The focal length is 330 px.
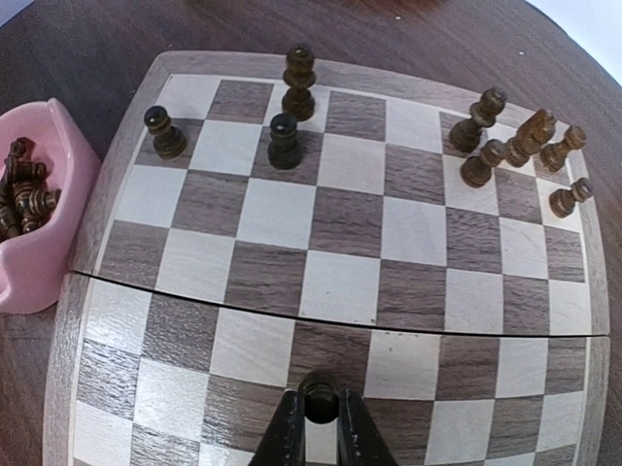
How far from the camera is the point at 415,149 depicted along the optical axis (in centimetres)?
15.7

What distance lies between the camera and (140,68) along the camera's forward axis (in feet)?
0.654

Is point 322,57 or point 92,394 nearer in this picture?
point 92,394

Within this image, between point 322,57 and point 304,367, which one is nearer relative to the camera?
point 304,367

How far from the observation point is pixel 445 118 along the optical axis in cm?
16.6

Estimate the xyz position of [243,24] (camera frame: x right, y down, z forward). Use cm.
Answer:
(-5.6, -16.0, 21.8)

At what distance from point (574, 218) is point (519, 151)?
55mm

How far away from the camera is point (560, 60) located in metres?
0.243

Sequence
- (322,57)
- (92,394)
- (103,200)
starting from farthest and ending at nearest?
(322,57), (103,200), (92,394)

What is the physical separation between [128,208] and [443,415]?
16.7cm

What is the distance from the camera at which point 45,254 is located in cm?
11.4

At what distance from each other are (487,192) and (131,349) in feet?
0.594

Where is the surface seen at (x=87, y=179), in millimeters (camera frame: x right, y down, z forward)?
(-116, -26, 139)

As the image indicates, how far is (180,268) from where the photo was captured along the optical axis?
5.12 inches

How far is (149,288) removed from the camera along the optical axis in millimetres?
126

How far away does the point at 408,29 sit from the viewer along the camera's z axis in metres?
0.228

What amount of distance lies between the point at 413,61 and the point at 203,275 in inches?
8.00

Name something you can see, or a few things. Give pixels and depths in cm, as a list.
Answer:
- board (340, 223): 14.1 cm
